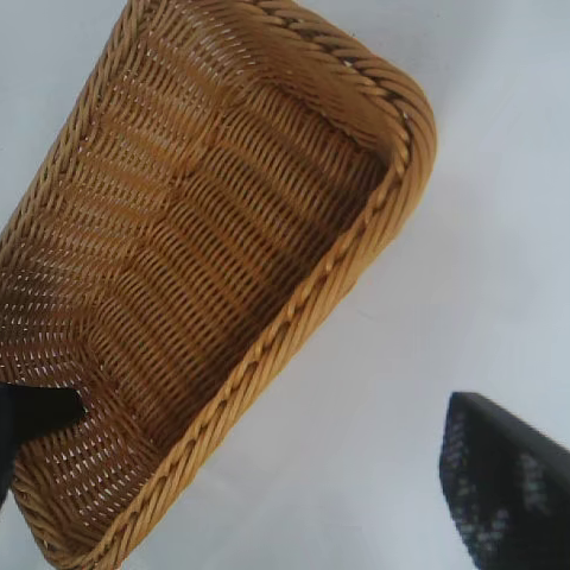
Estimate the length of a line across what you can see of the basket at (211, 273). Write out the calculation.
True size ≈ 27.6 cm
Opposite edges: (14, 491), (327, 21)
Size in the image = √((327 - 14)² + (491 - 21)²) = 565 px
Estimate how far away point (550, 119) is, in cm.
27.1
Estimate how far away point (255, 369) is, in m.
0.251
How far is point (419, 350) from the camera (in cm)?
29.2
